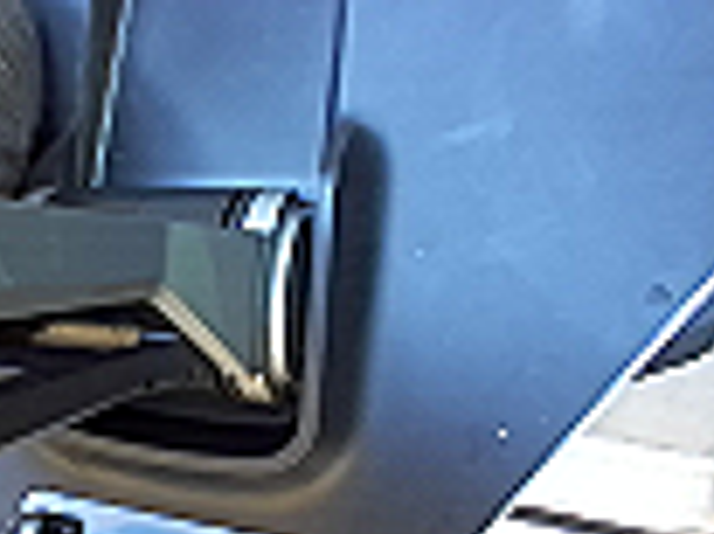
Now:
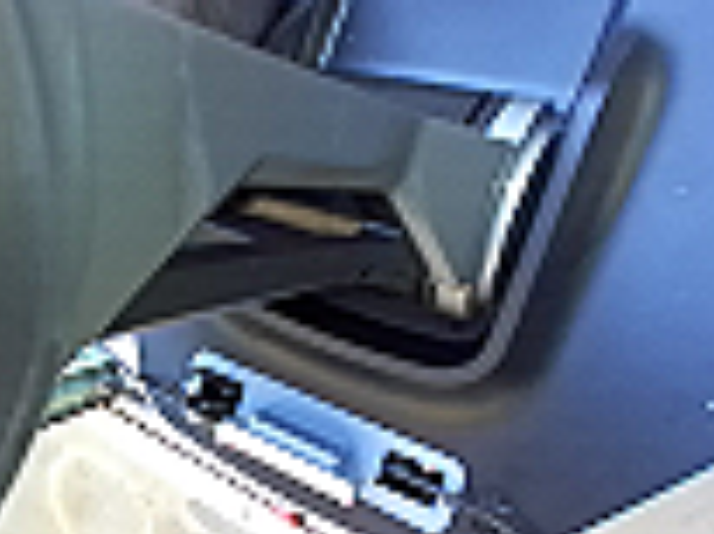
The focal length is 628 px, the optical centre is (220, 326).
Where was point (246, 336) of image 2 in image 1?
[73, 465]
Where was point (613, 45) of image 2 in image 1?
[337, 135]
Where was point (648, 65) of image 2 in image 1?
[369, 149]
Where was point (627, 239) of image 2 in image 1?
[392, 299]
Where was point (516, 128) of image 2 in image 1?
[266, 218]
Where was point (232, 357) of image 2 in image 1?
[63, 491]
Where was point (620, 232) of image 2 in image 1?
[385, 294]
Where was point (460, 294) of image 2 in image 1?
[258, 382]
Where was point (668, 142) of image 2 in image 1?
[401, 210]
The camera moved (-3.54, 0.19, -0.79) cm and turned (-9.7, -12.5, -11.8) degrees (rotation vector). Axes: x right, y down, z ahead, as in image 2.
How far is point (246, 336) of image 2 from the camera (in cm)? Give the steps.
Same point in image 1: (73, 465)
Lens distortion: small
Without the rotation = (73, 465) rotated by (9.7, 12.5, 11.8) degrees = (200, 337)
Parallax in x = 200 − 246 = -46 px
Pixels from centre = 200 − 220 = -20 px
Depth = (focal length × move right − pixels from centre × move ahead) / parallax = (628 × (-3.54) − (-20) × (-0.79)) / (-46) = (-2223.12 − 15.8) / (-46) = -2238.92 / (-46) = 48.7 cm
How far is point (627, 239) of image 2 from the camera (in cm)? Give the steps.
Same point in image 1: (392, 299)
Lens distortion: small
Without the rotation = (392, 299) rotated by (9.7, 12.5, 11.8) degrees = (569, 239)
Parallax in x = 569 − 627 = -58 px
Pixels from centre = 569 − 220 = 349 px
Depth = (focal length × move right − pixels from centre × move ahead) / parallax = (628 × (-3.54) − 349 × (-0.79)) / (-58) = (-2223.12 − (-275.71)) / (-58) = -1947.41 / (-58) = 33.6 cm
